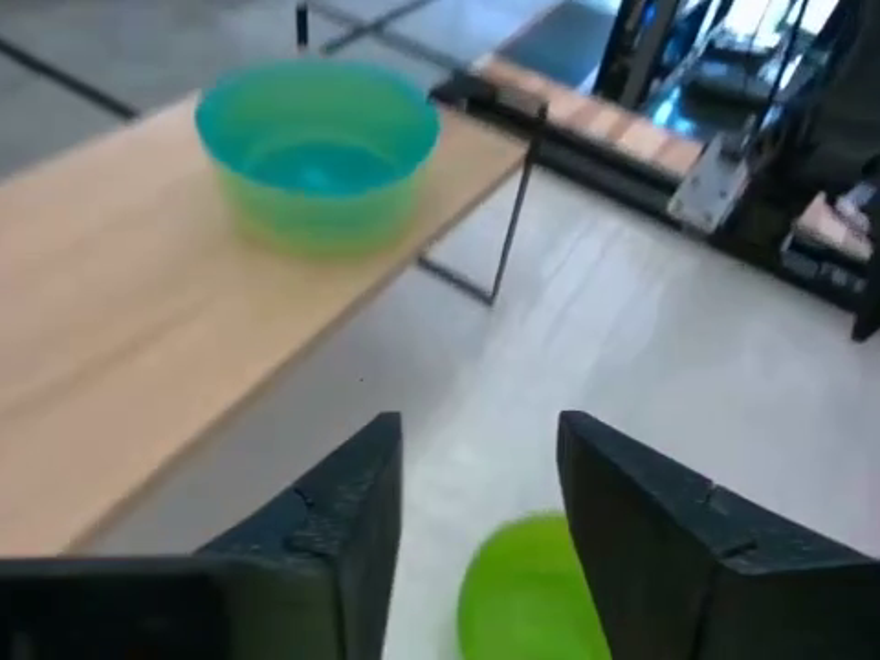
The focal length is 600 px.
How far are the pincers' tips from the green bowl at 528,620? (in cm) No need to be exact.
29 cm

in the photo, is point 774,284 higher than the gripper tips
yes

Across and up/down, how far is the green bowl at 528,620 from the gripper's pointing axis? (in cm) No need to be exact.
right: 5 cm, down: 22 cm

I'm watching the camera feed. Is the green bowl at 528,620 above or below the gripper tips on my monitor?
below

